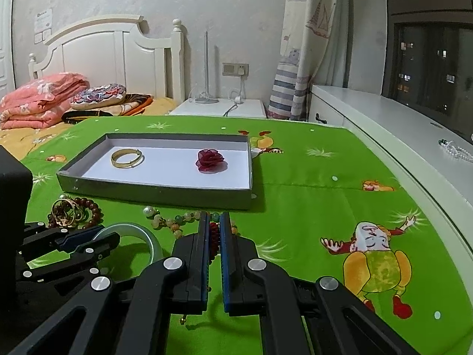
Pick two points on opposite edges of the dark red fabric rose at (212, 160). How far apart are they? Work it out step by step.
Physical span ~ 4.2 cm
Endpoints: (197, 160), (223, 160)
Span in the image = 223 - 197 = 26 px
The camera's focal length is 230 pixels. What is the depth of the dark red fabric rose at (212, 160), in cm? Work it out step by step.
Distance from the camera = focal length * physical span / span in the image = 230 * 4.2 / 26 = 37.2 cm
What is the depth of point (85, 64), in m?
1.52
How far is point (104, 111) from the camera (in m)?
1.15
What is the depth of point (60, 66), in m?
1.54
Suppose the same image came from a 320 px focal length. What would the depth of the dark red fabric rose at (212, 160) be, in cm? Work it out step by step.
Distance from the camera = focal length * physical span / span in the image = 320 * 4.2 / 26 = 51.7 cm
